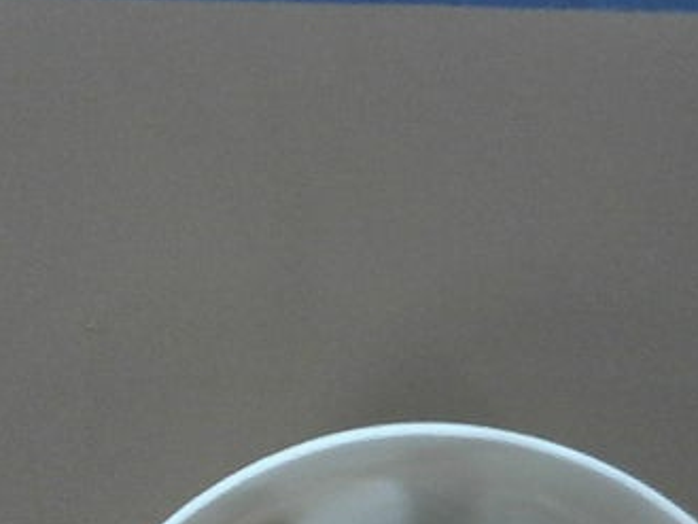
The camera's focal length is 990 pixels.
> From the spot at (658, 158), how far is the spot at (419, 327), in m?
approx 0.058 m
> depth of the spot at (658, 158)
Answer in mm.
I'd say 196 mm.
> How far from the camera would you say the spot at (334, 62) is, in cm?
The camera is 19.9 cm from the spot at (334, 62).
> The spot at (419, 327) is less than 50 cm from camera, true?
yes
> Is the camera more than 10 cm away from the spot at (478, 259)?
yes
